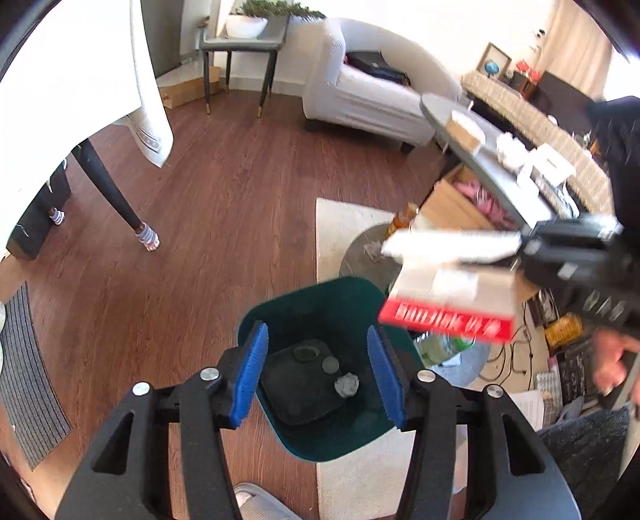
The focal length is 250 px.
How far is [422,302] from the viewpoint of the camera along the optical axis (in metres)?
0.12

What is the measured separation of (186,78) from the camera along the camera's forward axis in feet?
4.52

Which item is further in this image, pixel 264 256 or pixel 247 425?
pixel 264 256

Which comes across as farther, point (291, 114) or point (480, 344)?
point (291, 114)

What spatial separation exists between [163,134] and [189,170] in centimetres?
50.3

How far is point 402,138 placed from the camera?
1086 millimetres

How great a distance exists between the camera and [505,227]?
325 millimetres

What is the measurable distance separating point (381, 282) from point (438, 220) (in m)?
0.23

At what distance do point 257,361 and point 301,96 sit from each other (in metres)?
1.79

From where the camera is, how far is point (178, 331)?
0.51 m

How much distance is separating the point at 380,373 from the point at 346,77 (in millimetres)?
1127

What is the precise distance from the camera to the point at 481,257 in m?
0.11

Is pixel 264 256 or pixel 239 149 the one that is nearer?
pixel 264 256

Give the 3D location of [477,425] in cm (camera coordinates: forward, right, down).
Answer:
(5.3, 5.1, 5.1)

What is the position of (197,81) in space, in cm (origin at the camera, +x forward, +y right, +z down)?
(111.6, -78.3, -119.2)

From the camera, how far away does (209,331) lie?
0.53m

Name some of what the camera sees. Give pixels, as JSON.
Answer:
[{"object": "globe", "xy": [491, 68]}]

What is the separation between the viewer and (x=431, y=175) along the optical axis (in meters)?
1.20
